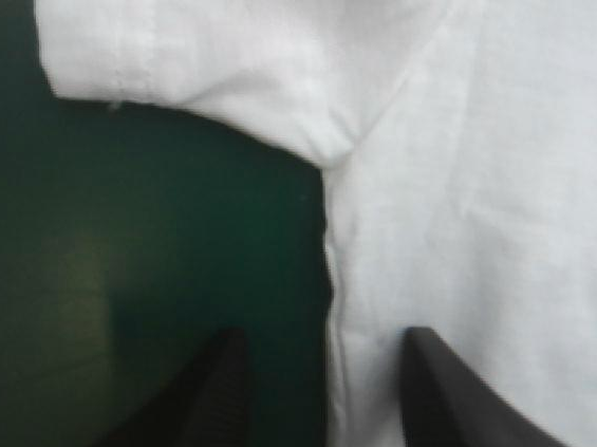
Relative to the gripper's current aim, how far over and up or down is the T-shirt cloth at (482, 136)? Right by 3.4 centimetres; up by 4.9 centimetres
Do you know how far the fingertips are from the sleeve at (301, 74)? 6.5 centimetres
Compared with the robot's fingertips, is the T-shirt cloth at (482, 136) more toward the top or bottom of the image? Top
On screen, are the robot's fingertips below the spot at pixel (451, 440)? No
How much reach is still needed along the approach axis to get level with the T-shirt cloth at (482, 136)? 1.6 centimetres
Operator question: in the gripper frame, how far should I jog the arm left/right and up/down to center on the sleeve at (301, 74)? Left by 0.6 centimetres; up by 6.3 centimetres
